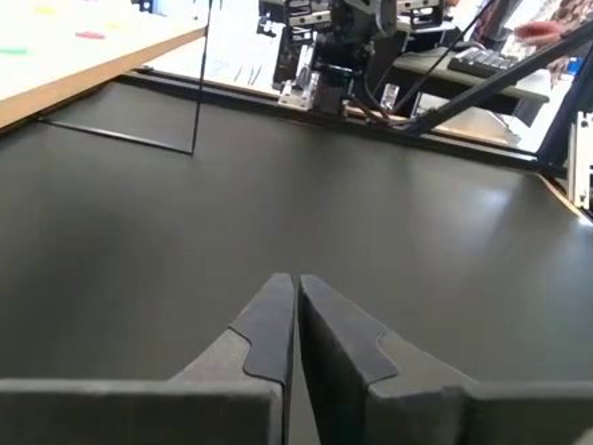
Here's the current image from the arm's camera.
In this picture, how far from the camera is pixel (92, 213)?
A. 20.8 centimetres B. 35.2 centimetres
B
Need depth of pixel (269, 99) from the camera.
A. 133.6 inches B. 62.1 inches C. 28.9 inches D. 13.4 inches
C
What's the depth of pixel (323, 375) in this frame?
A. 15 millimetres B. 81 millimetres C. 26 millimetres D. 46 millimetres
B
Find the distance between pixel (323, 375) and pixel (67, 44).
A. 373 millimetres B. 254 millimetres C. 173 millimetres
B
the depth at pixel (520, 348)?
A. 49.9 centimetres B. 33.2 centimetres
B
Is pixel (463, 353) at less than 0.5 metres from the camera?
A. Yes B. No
A
